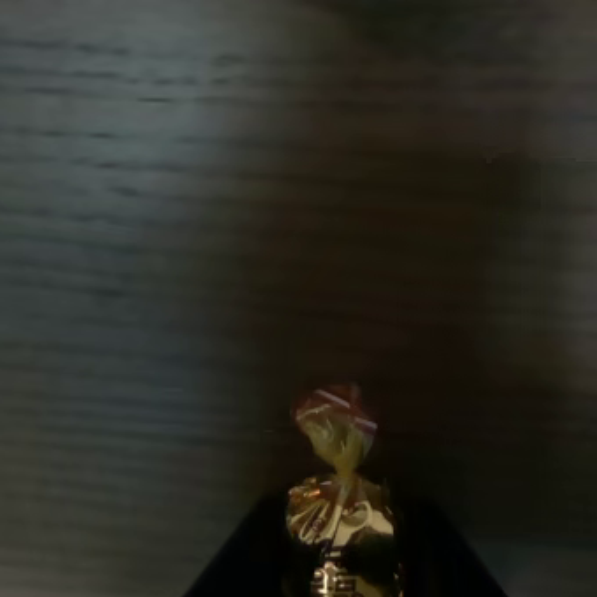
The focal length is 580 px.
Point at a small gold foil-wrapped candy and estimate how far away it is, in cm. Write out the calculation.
Location: (345, 568)
Endpoints: (288, 508), (388, 508)
Size in the image = 388 - 288 = 100 px
Actual size ~ 1.5 cm
Distance = focal length * actual size / size in the image = 580 * 1.5 / 100 = 8.7 cm
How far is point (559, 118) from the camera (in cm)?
7.4
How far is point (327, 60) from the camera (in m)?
0.07
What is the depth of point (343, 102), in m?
0.07
